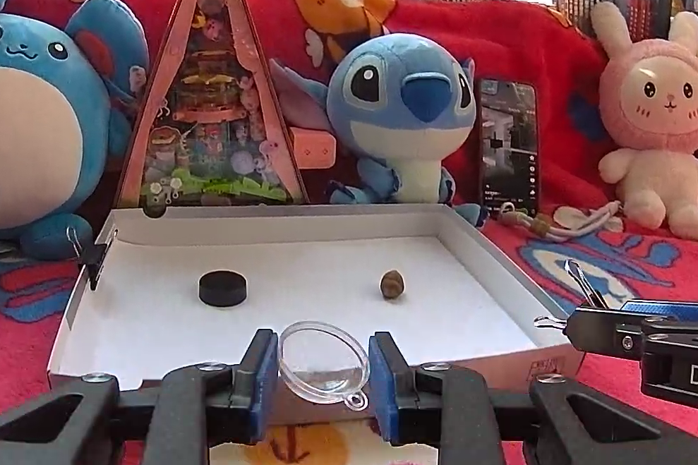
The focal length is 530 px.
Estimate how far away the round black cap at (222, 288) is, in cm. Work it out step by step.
True span ≈ 3.3 cm
Edges: (199, 288), (246, 288)
Span in the image = 246 − 199 = 47 px
Distance = focal length × true span ÷ span in the image = 530 × 3.3 ÷ 47 = 37.2 cm
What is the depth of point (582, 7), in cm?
62.7
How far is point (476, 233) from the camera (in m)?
0.432
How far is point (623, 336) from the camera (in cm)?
19.8
